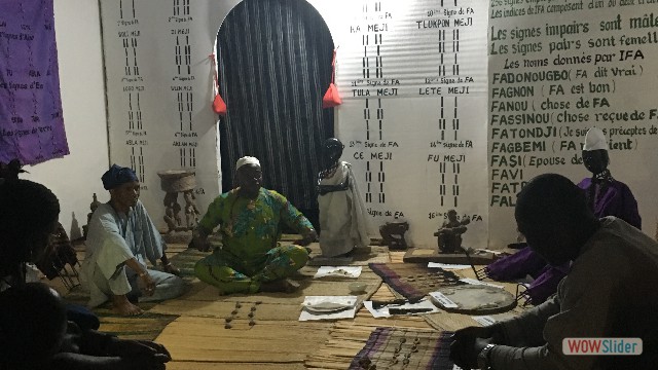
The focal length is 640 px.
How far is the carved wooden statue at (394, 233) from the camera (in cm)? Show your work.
Endpoints: (379, 228), (408, 228)
Physical size ≈ 28.3 cm
Apparent size = 408 - 379 = 29 px
Distance from the camera = focal length × physical size / apparent size = 640 × 28.3 / 29 = 624.6 cm
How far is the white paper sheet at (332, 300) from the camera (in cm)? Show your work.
Endpoints: (301, 308), (356, 308)
Physical size ≈ 37.5 cm
Apparent size = 356 - 301 = 55 px
Distance from the camera = focal length × physical size / apparent size = 640 × 37.5 / 55 = 436.4 cm
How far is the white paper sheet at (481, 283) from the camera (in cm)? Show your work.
Endpoints: (459, 279), (504, 286)
Physical size ≈ 35.1 cm
Apparent size = √((504 - 459)² + (286 - 279)²) = 46 px
Distance from the camera = focal length × physical size / apparent size = 640 × 35.1 / 46 = 488.3 cm
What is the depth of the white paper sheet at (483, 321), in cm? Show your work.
Endpoints: (473, 320), (495, 319)
Physical size ≈ 13.5 cm
Apparent size = √((495 - 473)² + (320 - 319)²) = 22 px
Distance from the camera = focal length × physical size / apparent size = 640 × 13.5 / 22 = 392.7 cm
